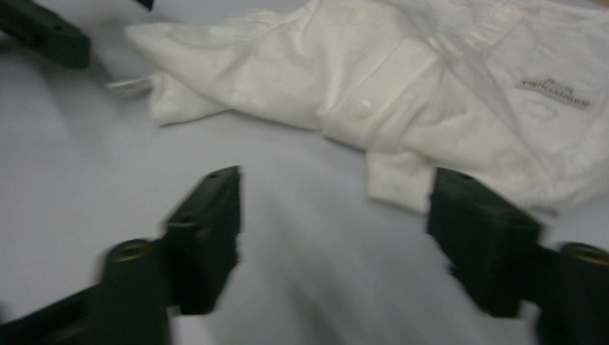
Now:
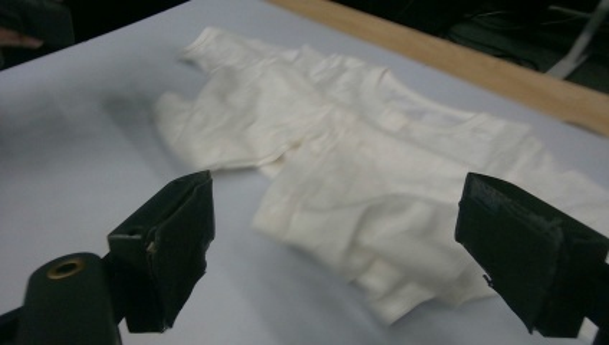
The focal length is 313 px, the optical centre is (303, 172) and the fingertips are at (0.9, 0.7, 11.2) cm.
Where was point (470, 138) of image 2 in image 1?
[602, 33]
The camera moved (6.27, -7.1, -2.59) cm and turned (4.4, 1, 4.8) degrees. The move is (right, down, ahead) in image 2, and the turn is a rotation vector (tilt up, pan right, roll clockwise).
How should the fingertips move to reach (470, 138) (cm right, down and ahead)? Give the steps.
In image 1: (602, 33)
Lens distortion: small
Corrected for the turn = (602, 33) rotated by (-4.4, -1, -4.8) degrees = (571, 40)
Shift in x = 571 - 470 = 101 px
Pixels from centre = 571 - 303 = 268 px
Depth = (focal length × move right - pixels from centre × move ahead) / shift = (313 × 6.27 - 268 × (-2.59)) / 101 = (1962.51 - (-694.12)) / 101 = 2656.63 / 101 = 26.3 cm
Right of the camera = (x - centre x) × depth / focal length = (470 - 303) × 26.3 / 313 = 14.0 cm
Down from the camera = (y - centre y) × depth / focal length = (138 - 172) × 26.3 / 313 = -2.9 cm
Offset = (right, down, depth) - fingertips = (14.0, -2.9, 26.3) - (0.9, 0.7, 11.2) = (13.1, -3.6, 15.1) cm
If I closed now, would that point be between the fingertips? no
